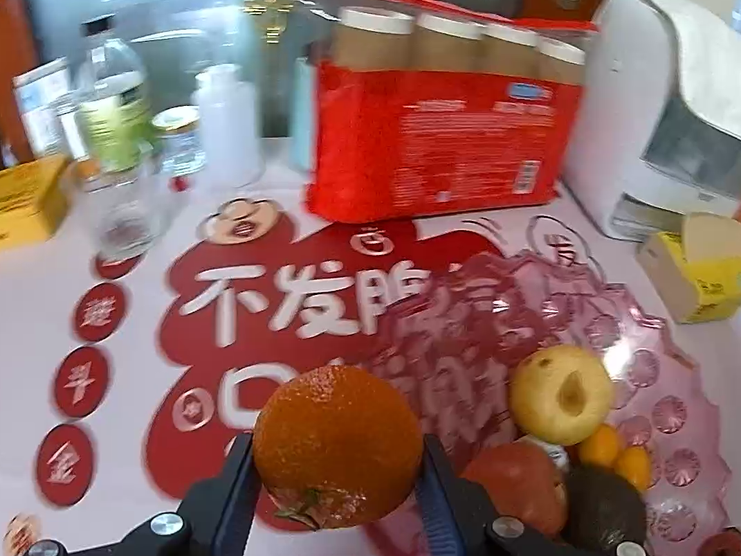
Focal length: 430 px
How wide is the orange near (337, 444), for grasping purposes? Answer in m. 0.041
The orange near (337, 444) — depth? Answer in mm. 92
